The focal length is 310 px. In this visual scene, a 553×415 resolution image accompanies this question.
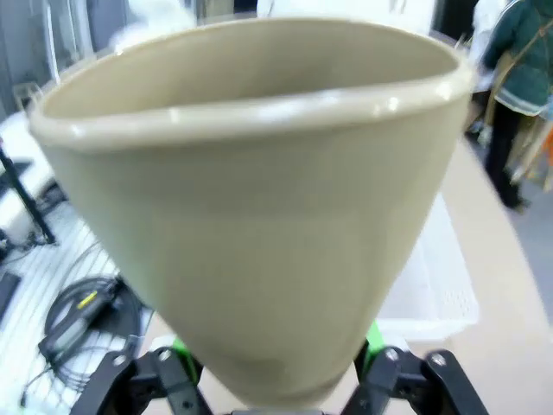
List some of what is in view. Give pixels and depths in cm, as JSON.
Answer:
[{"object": "basket", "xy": [432, 276], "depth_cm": 42.1}]

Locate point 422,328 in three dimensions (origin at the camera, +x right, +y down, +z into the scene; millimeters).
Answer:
(169, 127, 324)

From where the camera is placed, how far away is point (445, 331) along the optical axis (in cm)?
32.7

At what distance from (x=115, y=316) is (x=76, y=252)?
0.21m

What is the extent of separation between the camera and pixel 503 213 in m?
0.52

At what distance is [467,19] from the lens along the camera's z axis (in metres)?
2.79

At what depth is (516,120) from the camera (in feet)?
4.53

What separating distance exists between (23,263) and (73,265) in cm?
15.9

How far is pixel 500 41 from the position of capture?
46.75 inches

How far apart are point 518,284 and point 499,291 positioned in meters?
0.05

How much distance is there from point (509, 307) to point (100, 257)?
0.77 metres

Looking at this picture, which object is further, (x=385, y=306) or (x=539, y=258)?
(x=539, y=258)

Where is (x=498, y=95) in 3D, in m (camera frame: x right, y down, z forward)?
(1.215, -0.677, 1.338)

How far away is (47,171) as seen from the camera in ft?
2.33

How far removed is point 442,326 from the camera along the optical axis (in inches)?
12.39

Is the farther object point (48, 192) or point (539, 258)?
point (539, 258)

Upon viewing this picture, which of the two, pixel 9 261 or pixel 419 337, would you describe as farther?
pixel 9 261

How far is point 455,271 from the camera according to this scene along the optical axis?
14.24 inches
